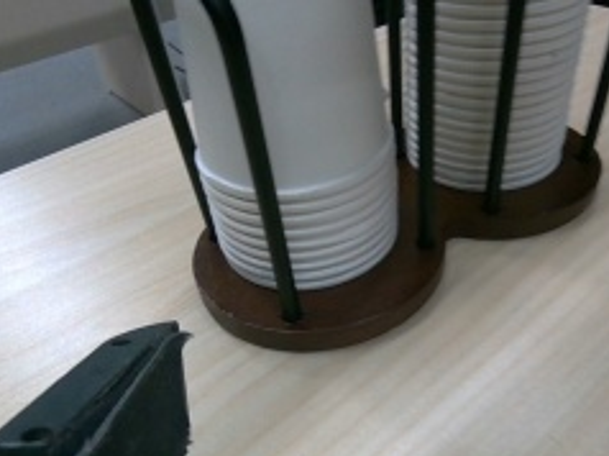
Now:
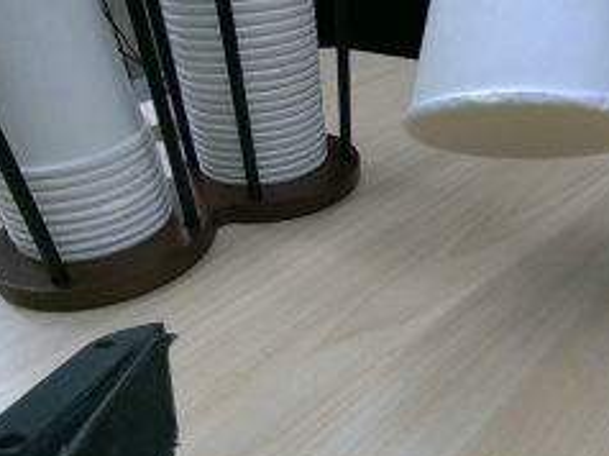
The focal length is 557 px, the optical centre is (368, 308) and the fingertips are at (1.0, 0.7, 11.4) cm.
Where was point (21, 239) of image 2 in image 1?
[244, 261]
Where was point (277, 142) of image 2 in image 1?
[526, 143]
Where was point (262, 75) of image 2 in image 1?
[532, 64]
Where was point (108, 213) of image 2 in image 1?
[349, 240]
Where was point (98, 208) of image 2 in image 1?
[340, 234]
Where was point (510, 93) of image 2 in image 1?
out of view
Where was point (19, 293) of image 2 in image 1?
[247, 329]
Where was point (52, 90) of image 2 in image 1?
[317, 101]
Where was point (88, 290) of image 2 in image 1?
[327, 332]
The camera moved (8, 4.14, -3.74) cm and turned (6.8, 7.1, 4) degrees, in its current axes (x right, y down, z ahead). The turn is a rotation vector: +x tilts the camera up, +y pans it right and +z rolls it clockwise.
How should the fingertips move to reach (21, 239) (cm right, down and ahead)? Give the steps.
Match in image 1: (244, 261)
Lens distortion: small
Without the rotation = (244, 261) rotated by (-6.8, -7.1, -4) degrees = (169, 338)
Parallax in x = 169 − 21 = 148 px
Pixels from centre = 169 − 368 = -199 px
Depth = (focal length × move right − pixels from centre × move ahead) ÷ parallax = (557 × 8 − (-199) × (-3.74)) ÷ 148 = (4456 − 744.26) ÷ 148 = 3711.74 ÷ 148 = 25.1 cm
Right of the camera ≈ -15.8 cm
Down from the camera ≈ -3.1 cm
Offset = (right, down, depth) − fingertips = (-15.8, -3.1, 25.1) − (1.0, 0.7, 11.4) = (-16.8, -3.8, 13.7) cm
Between the fingers? no
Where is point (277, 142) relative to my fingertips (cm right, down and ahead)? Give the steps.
Match in image 1: (526, 143)
Lens distortion: small
Without the rotation = (526, 143) rotated by (-6.8, -7.1, -4) degrees = (441, 208)
Parallax in x = 441 − 277 = 164 px
Pixels from centre = 441 − 368 = 73 px
Depth = (focal length × move right − pixels from centre × move ahead) ÷ parallax = (557 × 8 − 73 × (-3.74)) ÷ 164 = (4456 − (-273.02)) ÷ 164 = 4729.02 ÷ 164 = 28.8 cm
Right of the camera = (x − centre x) × depth ÷ focal length = (277 − 368) × 28.8 ÷ 557 = -4.7 cm
Down from the camera = (y − centre y) × depth ÷ focal length = (142 − 308) × 28.8 ÷ 557 = -8.6 cm
Offset = (right, down, depth) − fingertips = (-4.7, -8.6, 28.8) − (1.0, 0.7, 11.4) = (-5.7, -9.3, 17.4) cm
Between the fingers? no
